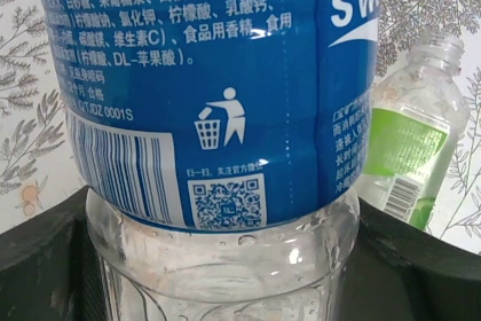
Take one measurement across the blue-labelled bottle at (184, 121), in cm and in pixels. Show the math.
True size ~ 5.6 cm
Edge pixels: (68, 121), (368, 121)
Size in the image = 368 - 68 = 300 px
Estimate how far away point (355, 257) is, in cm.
9.5
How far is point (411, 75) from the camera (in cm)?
28.5
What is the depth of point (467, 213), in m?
0.305
